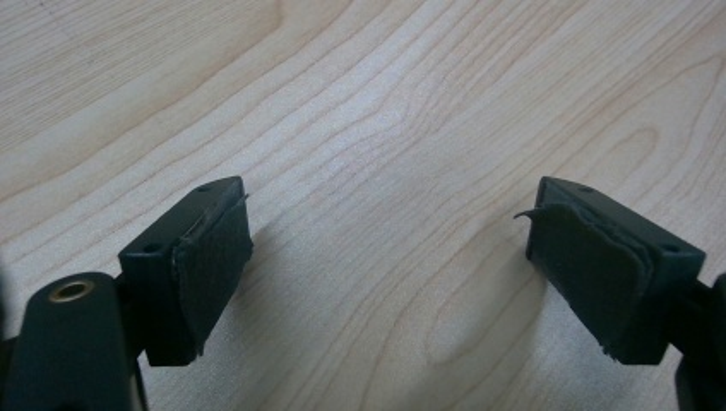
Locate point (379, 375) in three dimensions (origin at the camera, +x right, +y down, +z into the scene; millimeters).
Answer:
(4, 41, 90)

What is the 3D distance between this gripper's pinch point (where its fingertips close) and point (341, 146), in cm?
2.7

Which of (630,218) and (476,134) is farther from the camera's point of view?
(476,134)

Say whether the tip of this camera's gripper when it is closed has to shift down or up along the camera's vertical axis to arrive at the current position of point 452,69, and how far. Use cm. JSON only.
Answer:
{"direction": "up", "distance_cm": 5.1}

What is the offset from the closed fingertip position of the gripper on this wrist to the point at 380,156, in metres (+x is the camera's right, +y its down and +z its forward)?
(-0.004, -0.017, 0.005)

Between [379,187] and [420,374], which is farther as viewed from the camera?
[379,187]

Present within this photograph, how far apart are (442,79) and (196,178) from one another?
0.088 metres

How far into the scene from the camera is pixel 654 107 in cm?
12.6

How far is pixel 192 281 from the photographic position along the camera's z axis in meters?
0.064

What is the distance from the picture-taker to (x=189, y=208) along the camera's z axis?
7.4 cm

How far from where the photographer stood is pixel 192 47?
0.136m

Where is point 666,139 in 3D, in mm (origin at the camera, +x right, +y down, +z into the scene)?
(99, -22, 120)

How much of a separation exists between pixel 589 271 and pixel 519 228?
0.118 feet

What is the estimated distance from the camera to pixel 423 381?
0.294 feet

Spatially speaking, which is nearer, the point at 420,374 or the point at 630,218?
the point at 630,218

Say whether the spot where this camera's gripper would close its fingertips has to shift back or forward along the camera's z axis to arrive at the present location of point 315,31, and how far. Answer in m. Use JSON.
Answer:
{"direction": "forward", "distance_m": 0.028}

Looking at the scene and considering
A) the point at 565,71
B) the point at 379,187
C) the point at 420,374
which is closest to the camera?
the point at 420,374

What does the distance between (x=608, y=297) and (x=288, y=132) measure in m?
0.096

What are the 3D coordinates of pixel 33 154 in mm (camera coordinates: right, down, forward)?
(-103, -16, 115)

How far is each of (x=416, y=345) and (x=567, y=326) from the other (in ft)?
0.129

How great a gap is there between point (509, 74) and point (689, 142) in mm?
61

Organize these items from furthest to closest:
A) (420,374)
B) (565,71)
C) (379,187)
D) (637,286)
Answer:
1. (565,71)
2. (379,187)
3. (420,374)
4. (637,286)

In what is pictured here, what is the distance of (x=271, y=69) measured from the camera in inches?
5.17

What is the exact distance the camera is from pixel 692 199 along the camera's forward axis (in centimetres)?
11.1

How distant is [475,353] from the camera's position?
0.092 metres

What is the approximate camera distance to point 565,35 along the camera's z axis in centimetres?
14.0
